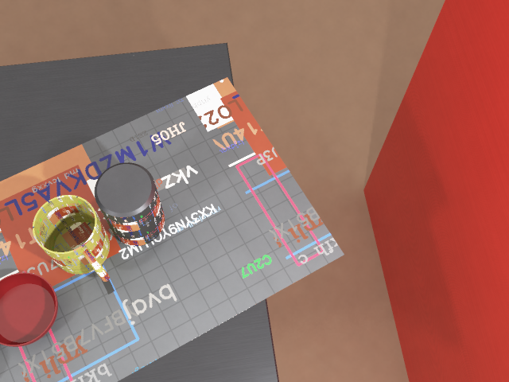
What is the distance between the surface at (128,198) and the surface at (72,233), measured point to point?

0.139 metres.

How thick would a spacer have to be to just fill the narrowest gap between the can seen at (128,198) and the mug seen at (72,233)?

0.007 metres.

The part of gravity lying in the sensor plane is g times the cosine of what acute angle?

65°.

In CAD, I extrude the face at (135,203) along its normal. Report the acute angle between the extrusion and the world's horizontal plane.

90°.

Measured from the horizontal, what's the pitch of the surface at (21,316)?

0°.

